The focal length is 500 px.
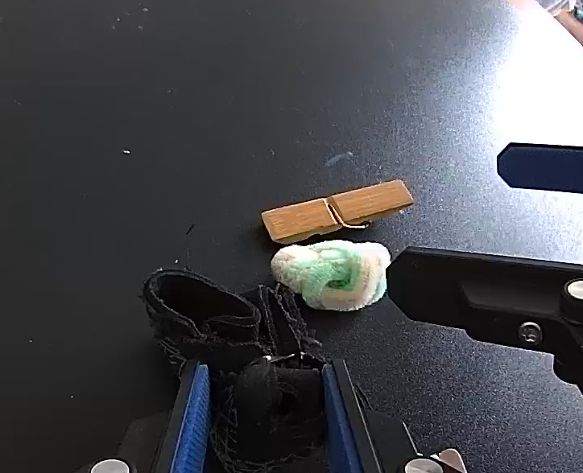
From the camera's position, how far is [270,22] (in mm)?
243

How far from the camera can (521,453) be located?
0.156m

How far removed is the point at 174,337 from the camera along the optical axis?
12.5cm

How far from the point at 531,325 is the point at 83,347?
0.120 meters

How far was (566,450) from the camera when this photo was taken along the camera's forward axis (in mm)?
161

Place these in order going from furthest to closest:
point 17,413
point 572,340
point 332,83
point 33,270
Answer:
point 332,83
point 33,270
point 17,413
point 572,340

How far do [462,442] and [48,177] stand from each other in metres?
0.172

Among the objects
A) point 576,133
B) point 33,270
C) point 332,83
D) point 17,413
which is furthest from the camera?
point 576,133

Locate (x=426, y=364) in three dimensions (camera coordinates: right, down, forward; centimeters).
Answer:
(4.7, 4.4, 16.4)

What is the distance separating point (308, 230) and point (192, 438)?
0.095 meters

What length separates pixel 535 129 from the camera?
0.865 ft

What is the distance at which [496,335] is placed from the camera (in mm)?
95

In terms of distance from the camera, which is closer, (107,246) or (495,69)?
(107,246)

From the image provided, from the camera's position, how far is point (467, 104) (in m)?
0.254

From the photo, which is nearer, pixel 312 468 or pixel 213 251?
pixel 312 468

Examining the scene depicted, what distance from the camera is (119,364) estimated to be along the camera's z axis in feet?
0.448

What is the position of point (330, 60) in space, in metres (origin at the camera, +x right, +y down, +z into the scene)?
(0.020, -0.088, 0.238)

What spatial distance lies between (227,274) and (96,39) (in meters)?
0.132

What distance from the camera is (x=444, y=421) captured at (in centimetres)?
15.5

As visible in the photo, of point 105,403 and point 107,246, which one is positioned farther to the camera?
point 107,246

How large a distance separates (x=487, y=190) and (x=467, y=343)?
82 mm

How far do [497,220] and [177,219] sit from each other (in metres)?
0.140

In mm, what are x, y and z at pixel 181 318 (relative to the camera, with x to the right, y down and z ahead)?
(-28, 20, 121)
